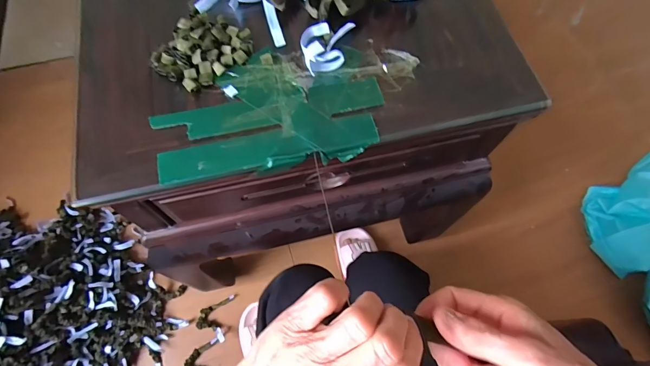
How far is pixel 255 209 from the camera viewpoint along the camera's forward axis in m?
0.551

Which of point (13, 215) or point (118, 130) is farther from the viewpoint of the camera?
point (13, 215)

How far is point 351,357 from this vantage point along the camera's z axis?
0.633 ft

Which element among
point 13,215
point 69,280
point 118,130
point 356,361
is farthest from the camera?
point 13,215

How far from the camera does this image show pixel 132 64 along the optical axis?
1.476 feet

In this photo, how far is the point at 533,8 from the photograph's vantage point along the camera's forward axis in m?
1.259

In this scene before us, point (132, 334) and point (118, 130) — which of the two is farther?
point (132, 334)

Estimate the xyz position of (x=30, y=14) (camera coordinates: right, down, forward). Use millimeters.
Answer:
(-1075, -613, 1305)

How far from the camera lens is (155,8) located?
1.592ft

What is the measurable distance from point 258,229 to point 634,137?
1182 millimetres

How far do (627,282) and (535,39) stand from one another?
833 millimetres

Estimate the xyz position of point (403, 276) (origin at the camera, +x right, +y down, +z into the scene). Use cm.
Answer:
(12.1, 14.6, 55.6)

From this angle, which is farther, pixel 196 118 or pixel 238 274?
pixel 238 274

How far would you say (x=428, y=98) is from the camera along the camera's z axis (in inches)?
17.22

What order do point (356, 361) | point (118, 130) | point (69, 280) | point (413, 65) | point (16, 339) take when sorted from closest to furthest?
point (356, 361)
point (118, 130)
point (413, 65)
point (16, 339)
point (69, 280)

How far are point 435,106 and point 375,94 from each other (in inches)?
2.93

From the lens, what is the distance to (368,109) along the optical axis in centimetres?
43.0

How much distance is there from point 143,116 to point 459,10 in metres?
0.437

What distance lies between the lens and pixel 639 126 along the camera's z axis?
106.8 cm

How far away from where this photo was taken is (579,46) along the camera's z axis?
114.6cm

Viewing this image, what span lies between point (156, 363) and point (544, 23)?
155.5 cm

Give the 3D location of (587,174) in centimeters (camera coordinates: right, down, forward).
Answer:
(87.7, -2.8, 119.4)

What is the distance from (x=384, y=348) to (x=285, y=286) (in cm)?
36.7
